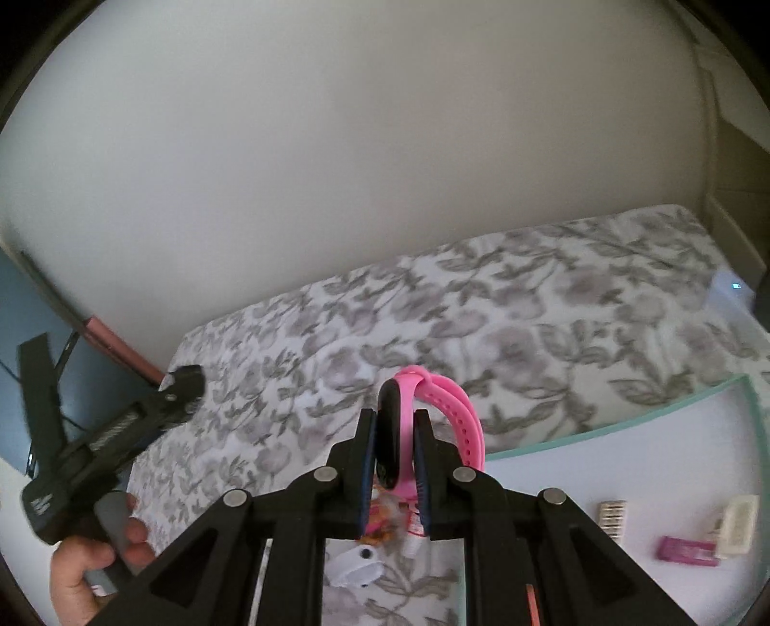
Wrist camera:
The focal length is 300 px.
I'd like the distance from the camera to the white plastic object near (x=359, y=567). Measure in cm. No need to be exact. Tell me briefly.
About 19 cm from the camera.
